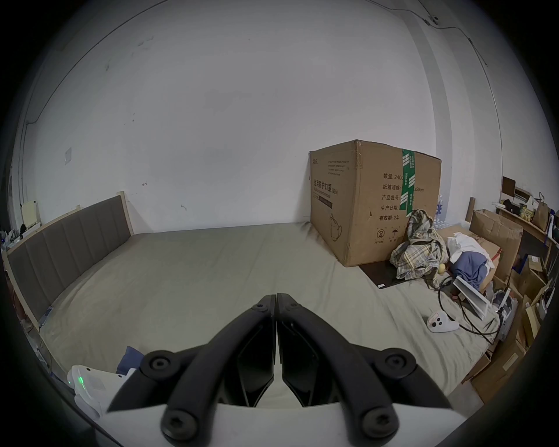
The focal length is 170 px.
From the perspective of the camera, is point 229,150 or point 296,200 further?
point 296,200

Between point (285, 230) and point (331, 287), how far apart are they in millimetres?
570

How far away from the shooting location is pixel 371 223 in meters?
0.583

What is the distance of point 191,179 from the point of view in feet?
3.373

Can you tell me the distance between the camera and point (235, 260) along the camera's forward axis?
72.2 centimetres

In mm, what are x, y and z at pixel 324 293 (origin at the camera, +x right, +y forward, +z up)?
(150, 509, -232)

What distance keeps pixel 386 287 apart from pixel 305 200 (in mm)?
804

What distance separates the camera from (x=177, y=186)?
1029mm

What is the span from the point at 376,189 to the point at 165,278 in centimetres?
91.3

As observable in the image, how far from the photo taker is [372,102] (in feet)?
3.021

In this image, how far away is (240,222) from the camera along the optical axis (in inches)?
45.95

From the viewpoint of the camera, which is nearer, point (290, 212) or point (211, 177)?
point (211, 177)

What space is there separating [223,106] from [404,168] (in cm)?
109.9

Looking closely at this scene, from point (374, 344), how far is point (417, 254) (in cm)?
37.6

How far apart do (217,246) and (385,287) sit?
0.816 meters

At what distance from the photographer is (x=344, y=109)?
3.100 feet

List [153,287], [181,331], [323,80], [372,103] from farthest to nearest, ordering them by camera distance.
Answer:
[372,103], [323,80], [153,287], [181,331]

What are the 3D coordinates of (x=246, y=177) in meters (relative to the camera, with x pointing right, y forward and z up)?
(-0.225, 1.067, 0.313)

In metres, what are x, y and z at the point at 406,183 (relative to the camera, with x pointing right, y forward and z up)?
(0.522, 0.537, 0.167)

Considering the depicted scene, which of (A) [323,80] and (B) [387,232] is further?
(A) [323,80]

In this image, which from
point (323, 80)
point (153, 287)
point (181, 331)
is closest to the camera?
point (181, 331)

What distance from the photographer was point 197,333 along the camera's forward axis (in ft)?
1.166

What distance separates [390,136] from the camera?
102.6 cm
